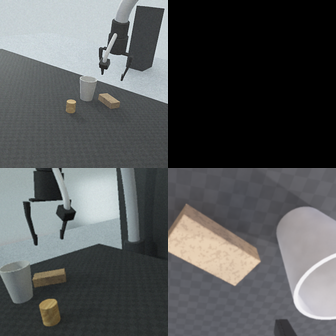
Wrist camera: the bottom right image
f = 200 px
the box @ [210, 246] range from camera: 20.1 centimeters
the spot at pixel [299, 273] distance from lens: 15.6 centimeters
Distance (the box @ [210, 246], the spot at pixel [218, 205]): 4.3 centimeters
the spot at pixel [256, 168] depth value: 19.2 centimeters
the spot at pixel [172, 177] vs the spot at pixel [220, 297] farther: the spot at pixel [220, 297]
